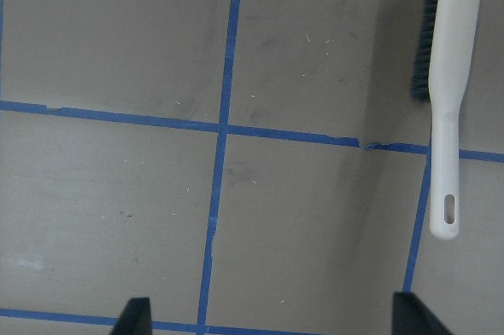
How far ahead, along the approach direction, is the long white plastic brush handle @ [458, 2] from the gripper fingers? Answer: Around 229 mm
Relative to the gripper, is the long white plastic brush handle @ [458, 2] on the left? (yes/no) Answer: No
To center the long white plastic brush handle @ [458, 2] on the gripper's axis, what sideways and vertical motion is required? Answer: Right: 190 mm; up: 184 mm
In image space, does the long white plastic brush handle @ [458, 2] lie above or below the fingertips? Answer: Above
